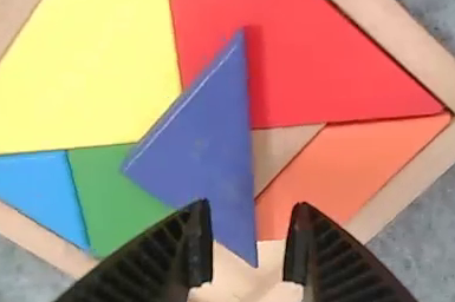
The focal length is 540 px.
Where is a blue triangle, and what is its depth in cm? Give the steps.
Pixel: (193, 156)
Edges: (128, 155), (251, 148)
Size in the image = sqrt((251 - 128)**2 + (155 - 148)**2) = 123 px
True size ~ 3.4 cm
Distance = focal length * true size / size in the image = 540 * 3.4 / 123 = 14.9 cm
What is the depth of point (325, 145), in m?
0.153
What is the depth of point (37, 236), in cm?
16.4
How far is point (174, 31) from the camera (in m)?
0.139
